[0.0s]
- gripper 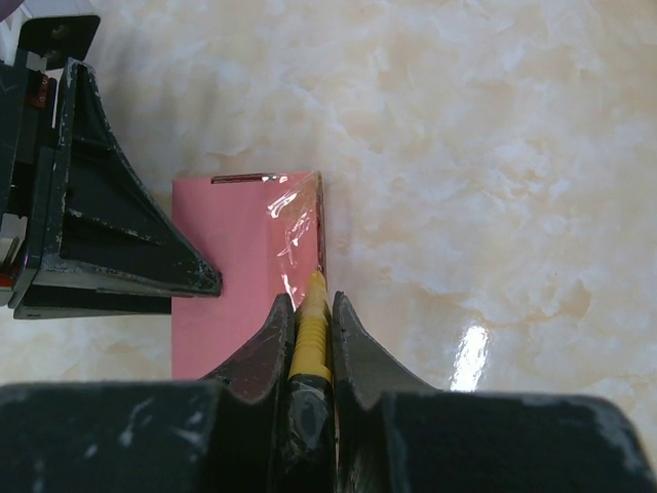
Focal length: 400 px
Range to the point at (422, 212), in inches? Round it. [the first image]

9 inches

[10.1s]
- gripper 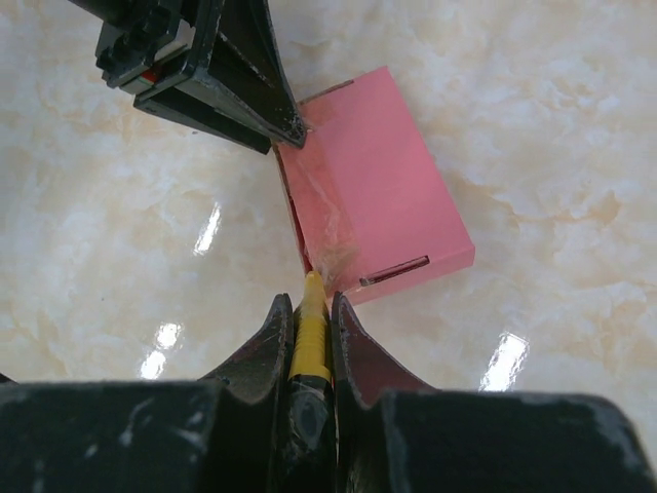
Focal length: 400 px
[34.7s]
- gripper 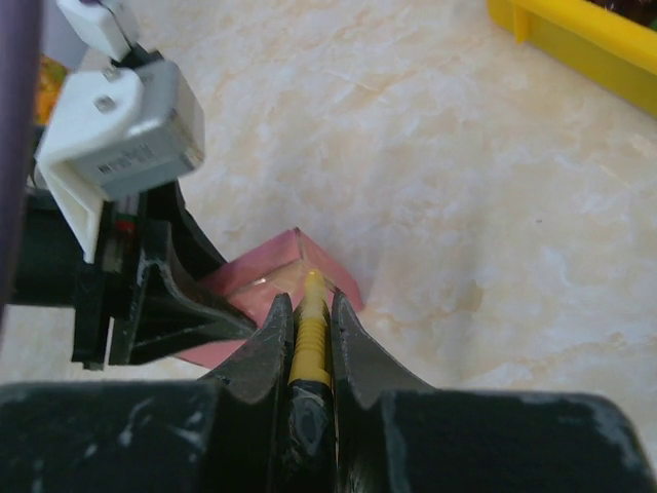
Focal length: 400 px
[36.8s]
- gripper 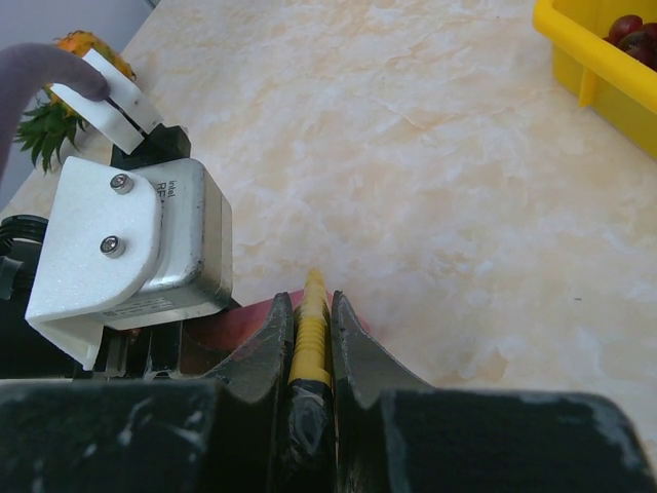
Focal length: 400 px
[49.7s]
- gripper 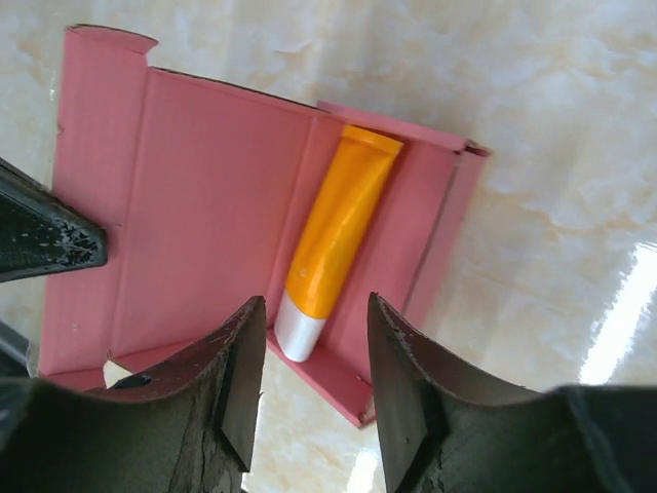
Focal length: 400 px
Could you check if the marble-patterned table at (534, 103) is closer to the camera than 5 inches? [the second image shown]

nope

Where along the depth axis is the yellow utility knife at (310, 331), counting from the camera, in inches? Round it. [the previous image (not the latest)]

4 inches

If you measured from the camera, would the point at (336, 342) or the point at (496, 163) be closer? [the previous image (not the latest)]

the point at (336, 342)

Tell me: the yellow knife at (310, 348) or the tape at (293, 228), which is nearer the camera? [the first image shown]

the yellow knife

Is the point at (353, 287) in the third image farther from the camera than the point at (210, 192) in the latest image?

yep

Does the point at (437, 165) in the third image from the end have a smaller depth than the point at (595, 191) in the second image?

nope

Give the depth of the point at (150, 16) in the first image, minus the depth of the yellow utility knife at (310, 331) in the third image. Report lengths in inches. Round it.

6 inches

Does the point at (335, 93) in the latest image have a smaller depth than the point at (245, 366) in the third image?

nope

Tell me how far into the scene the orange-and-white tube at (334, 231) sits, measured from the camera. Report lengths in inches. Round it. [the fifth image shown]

7 inches

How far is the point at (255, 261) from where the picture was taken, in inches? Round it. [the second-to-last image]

14 inches

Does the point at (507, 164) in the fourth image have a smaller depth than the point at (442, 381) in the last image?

nope

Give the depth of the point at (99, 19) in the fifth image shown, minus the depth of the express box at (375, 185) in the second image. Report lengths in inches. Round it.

4 inches

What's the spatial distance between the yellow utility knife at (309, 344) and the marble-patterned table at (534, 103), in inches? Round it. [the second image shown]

9 inches

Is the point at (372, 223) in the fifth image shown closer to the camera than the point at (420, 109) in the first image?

yep

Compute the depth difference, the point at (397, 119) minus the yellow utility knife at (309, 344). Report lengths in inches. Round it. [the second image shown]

5 inches

